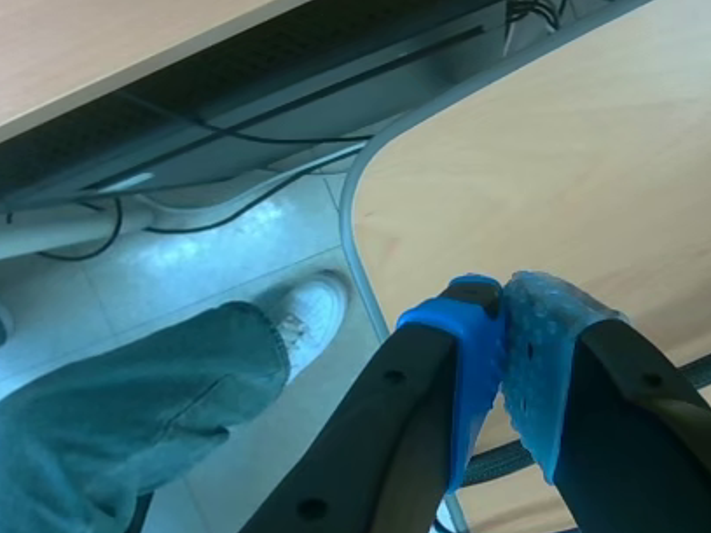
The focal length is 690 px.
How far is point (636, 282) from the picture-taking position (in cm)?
34.0

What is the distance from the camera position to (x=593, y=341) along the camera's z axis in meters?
0.097

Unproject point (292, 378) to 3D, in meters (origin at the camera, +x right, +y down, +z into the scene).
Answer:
(-0.096, 0.176, 1.096)

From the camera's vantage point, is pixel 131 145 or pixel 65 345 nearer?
pixel 131 145

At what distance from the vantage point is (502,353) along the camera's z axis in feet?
0.410

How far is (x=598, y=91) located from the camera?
328 millimetres

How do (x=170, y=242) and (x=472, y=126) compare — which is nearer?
(x=472, y=126)

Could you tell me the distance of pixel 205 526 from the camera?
124.9 centimetres

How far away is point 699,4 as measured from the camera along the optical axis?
0.312m

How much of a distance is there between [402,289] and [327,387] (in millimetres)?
819

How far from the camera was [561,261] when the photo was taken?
34.6 centimetres

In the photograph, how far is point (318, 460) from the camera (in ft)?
0.249

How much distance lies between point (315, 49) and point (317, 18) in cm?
2.3

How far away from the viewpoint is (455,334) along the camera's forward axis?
0.339 feet

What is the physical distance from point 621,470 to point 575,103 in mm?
278

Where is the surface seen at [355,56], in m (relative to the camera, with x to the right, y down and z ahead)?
(0.001, -0.163, 0.539)

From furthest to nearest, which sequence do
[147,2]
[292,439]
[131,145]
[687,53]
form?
[292,439] > [131,145] > [147,2] > [687,53]

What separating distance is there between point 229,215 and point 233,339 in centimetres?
26.2

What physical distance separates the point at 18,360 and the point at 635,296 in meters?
1.214

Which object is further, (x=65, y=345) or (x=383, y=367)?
(x=65, y=345)

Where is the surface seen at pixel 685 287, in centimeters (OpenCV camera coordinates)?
(16.9, 1.1, 33.4)

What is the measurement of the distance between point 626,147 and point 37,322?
46.24 inches

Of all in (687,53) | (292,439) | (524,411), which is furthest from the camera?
(292,439)
